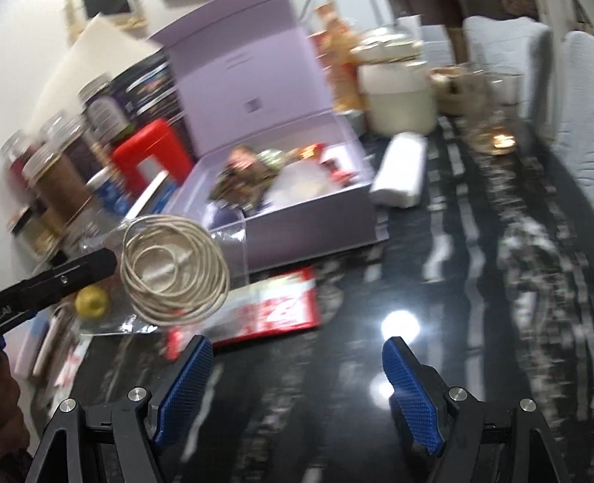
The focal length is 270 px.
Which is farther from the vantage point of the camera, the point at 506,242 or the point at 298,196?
the point at 298,196

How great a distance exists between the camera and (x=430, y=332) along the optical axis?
154 mm

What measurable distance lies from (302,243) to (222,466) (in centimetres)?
18.6

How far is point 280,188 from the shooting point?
30.2cm

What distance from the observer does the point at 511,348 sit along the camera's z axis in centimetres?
12.1

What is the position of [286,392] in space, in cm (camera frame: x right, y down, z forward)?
(-0.7, 10.0, 15.8)

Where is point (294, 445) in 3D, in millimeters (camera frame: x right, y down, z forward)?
(-2, 124, 129)

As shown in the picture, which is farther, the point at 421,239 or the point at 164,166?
the point at 164,166

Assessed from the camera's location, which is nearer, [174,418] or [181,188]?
[174,418]

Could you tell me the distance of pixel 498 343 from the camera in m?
0.128

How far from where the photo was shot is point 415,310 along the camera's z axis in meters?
0.169

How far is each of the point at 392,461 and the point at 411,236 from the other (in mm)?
176

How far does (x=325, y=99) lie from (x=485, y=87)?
0.219m

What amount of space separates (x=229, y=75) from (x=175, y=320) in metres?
0.358

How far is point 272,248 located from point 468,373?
0.181 m

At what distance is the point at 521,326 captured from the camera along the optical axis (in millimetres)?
127

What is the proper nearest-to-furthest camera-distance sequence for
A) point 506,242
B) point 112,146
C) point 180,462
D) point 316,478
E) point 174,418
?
point 174,418 → point 316,478 → point 180,462 → point 506,242 → point 112,146

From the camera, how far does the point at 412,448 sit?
10.6cm

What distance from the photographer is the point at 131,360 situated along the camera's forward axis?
222 mm

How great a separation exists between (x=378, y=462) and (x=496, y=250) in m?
0.180

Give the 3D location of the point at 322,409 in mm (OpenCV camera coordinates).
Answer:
(16, 103, 142)

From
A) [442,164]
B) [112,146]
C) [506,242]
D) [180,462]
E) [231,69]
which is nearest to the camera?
[180,462]

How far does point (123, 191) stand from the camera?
29.9 centimetres
